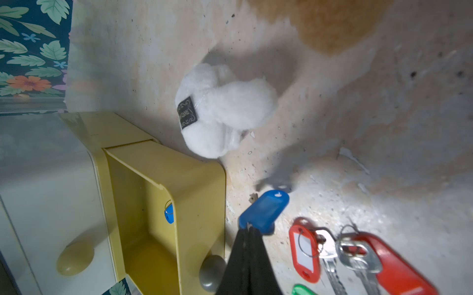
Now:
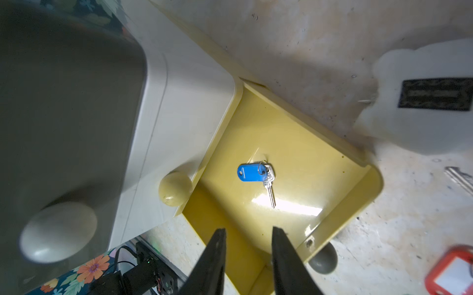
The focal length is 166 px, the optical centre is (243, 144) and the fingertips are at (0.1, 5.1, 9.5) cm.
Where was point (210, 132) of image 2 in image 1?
[92, 199]
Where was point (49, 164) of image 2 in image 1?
out of view
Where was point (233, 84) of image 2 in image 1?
[91, 157]
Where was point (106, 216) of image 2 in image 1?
out of view
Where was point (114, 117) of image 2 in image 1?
out of view
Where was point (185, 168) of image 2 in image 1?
[87, 236]
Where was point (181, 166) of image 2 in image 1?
[80, 236]
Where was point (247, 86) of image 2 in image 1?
[108, 153]
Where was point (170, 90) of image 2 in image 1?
[7, 192]
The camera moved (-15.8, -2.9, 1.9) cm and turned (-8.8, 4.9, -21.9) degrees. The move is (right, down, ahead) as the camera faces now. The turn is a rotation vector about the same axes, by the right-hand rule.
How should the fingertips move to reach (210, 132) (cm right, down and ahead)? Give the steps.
In image 1: (92, 199)
Lens distortion: small
With the camera's turn undone = (92, 199) rotated by (8.8, -4.9, 21.9) degrees = (60, 109)
Disparity in x = 60 − 210 = -150 px
Pixels from centre = 60 − 243 = -183 px
Depth = (focal length × move right − pixels from centre × move ahead) / disparity = (166 × (-15.8) − (-183) × 1.9) / (-150) = (-2622.8 − (-347.7)) / (-150) = -2275.1 / (-150) = 15.2 cm
Right of the camera = (x − centre x) × depth / focal length = (210 − 243) × 15.2 / 166 = -3.0 cm
Down from the camera = (y − centre y) × depth / focal length = (132 − 144) × 15.2 / 166 = -1.1 cm
From the fingertips = (right, down, depth) − fingertips = (-3.0, -1.1, 15.2) − (0.1, 5.1, 9.5) = (-3.1, -6.2, 5.7) cm
Is that point where the fingertips would close? no
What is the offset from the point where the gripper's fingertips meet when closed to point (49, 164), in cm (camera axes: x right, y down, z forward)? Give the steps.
In image 1: out of view, so can't triangulate
Depth ≈ 8.0 cm
Right of the camera = (x − centre x) × depth / focal length = (49 − 243) × 8.0 / 166 = -9.3 cm
Down from the camera = (y − centre y) × depth / focal length = (164 − 144) × 8.0 / 166 = 1.0 cm
From the fingertips = (right, down, depth) − fingertips = (-9.3, 1.0, 8.0) − (0.1, 5.1, 9.5) = (-9.4, -4.1, -1.5) cm
Is that point where the fingertips would close? no
